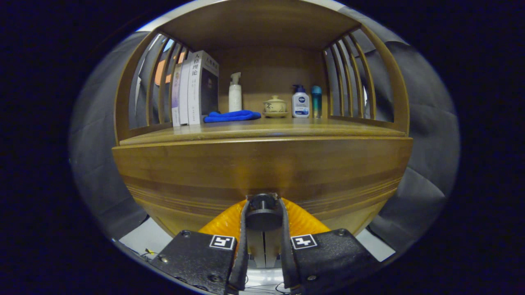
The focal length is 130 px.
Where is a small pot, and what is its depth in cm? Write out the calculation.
Pixel: (274, 105)
Endpoints: (263, 104), (286, 104)
Apparent size = 286 − 263 = 23 px
Actual size ≈ 7.1 cm
Distance from the camera = focal length × actual size / apparent size = 130 × 7.1 / 23 = 40.1 cm
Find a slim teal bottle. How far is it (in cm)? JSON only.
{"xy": [316, 89], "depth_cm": 41.6}
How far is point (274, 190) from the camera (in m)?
0.156
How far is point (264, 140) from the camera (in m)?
0.142
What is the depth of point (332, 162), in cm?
15.0
